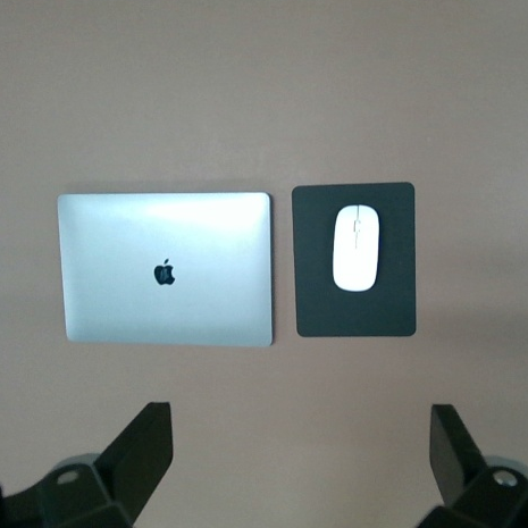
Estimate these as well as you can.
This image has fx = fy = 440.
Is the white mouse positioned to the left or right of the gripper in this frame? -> right
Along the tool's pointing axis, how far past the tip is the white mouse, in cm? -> 42.1 cm
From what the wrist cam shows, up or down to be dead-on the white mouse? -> up
